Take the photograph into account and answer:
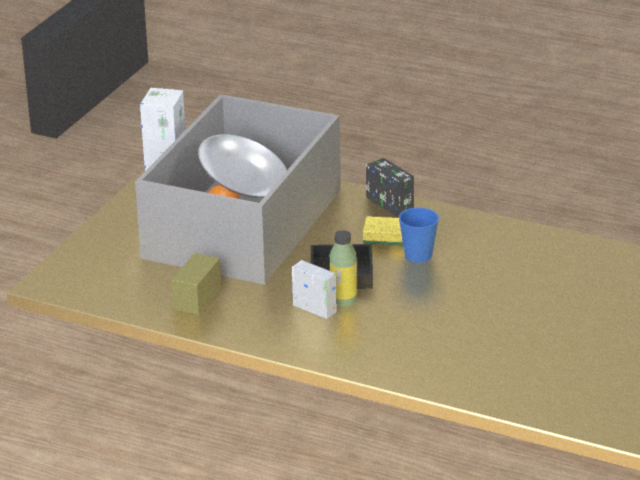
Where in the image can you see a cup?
[418, 233]

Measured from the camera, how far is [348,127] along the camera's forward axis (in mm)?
5847

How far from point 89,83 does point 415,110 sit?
3.098 ft

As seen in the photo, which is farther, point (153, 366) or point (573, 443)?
point (153, 366)

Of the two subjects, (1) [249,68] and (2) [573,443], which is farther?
(1) [249,68]

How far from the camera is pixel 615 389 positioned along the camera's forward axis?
3.538 metres

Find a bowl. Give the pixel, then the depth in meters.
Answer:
(241, 165), 4.025 meters

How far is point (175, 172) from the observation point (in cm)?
398.6

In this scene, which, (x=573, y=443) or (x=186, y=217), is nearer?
(x=573, y=443)

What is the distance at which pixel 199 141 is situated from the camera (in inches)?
160.10

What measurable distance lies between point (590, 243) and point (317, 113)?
597 millimetres

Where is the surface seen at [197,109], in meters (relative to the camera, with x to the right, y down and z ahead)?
(-0.356, -0.379, 5.959)

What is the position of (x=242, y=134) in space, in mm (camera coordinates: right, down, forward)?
(-157, -214, 4160)

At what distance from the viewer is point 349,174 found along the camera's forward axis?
5.615 metres

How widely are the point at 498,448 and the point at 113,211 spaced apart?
106.5 centimetres

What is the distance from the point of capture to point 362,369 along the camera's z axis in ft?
11.822

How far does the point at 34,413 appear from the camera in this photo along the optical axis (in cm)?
469.4

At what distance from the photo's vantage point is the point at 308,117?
4.076 m

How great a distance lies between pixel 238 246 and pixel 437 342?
430 mm
